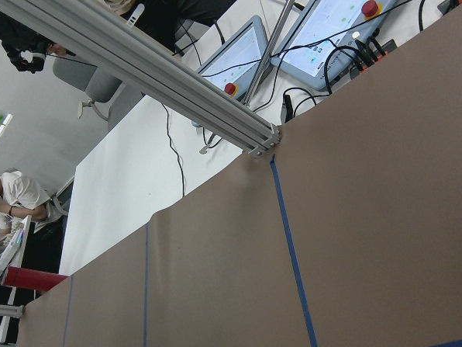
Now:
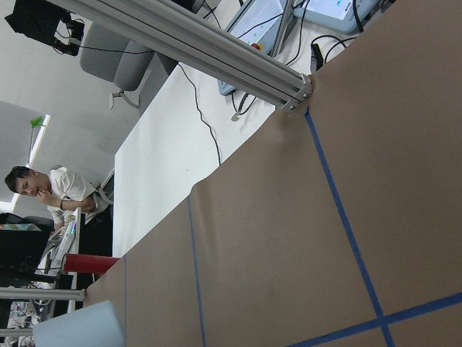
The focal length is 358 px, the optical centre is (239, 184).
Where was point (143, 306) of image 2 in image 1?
[84, 332]
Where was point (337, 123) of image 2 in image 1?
[299, 176]
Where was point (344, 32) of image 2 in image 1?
[315, 88]
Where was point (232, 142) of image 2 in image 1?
[198, 175]
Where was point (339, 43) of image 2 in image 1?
[310, 97]
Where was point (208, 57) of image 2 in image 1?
[184, 99]
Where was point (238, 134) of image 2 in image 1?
[205, 167]
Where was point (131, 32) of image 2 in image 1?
[111, 67]
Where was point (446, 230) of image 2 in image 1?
[387, 293]
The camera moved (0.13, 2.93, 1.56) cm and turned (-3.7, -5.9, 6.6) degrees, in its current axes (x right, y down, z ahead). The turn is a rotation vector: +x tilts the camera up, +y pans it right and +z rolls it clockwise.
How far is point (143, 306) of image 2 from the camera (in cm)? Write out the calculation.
Match in image 1: (84, 332)
Lens distortion: small
Corrected for the turn = (84, 332) rotated by (3.7, 5.9, -6.6) degrees = (145, 315)
Disparity in y = 315 − 306 = 9 px, too small to triangulate
Depth ≈ 94.1 cm
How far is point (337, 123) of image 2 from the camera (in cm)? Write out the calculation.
Match in image 1: (299, 176)
Lens distortion: small
Corrected for the turn = (299, 176) rotated by (3.7, 5.9, -6.6) degrees = (335, 143)
Disparity in y = 143 − 123 = 20 px
Pixels from centre = 143 − 184 = -41 px
Depth = (focal length × move down − pixels from centre × move ahead) / disparity = (358 × 2.93 − (-41) × 1.56) / 20 = (1048.94 − (-63.96)) / 20 = 1112.9 / 20 = 55.6 cm
